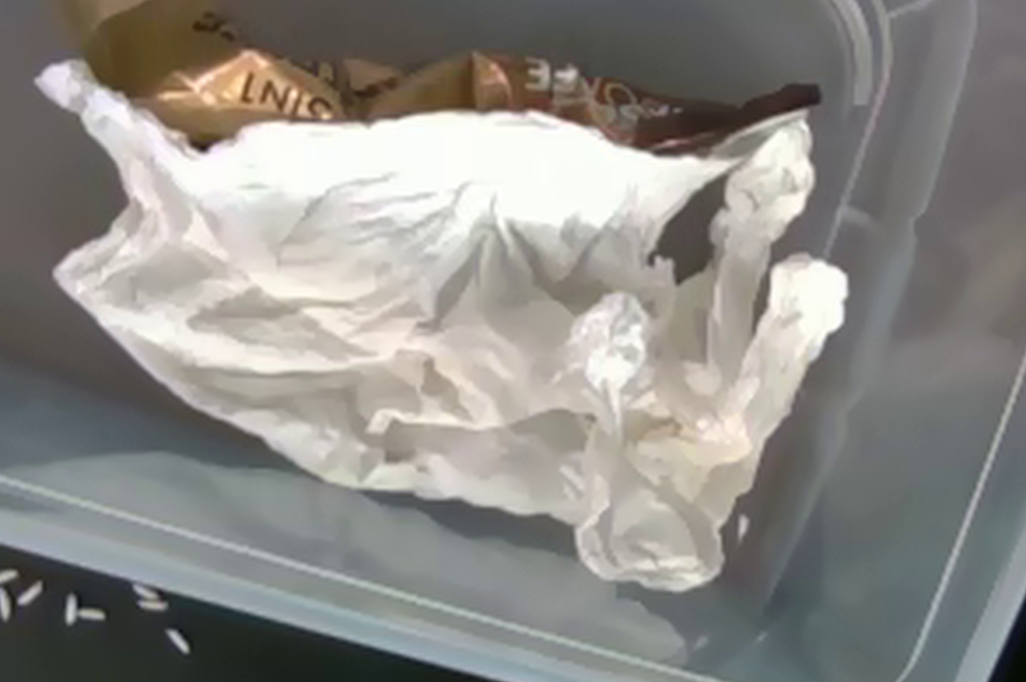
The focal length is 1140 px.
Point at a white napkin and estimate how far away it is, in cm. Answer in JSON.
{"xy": [449, 323], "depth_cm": 24.6}
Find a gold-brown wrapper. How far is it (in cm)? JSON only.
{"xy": [344, 85], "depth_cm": 23.2}
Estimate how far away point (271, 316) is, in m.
0.244
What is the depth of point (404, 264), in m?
0.242
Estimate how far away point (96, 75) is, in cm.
22.0
